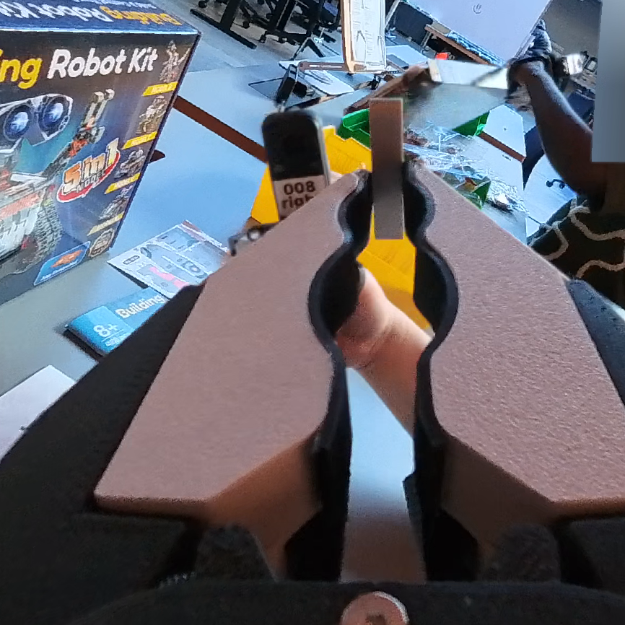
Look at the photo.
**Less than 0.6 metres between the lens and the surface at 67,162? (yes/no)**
Yes.

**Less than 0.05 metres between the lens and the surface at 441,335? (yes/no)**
No.

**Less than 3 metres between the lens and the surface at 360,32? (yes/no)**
Yes.

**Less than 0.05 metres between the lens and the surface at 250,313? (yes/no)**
No.

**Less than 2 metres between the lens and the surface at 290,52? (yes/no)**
No.

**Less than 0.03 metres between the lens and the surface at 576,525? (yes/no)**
No.

